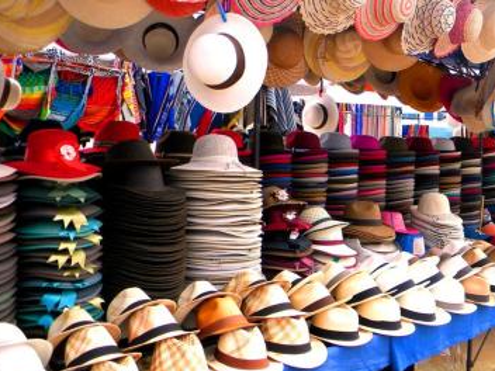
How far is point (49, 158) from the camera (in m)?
2.367
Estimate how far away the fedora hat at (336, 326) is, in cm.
274.4
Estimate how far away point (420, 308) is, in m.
3.139
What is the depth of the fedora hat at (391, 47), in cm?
400.8
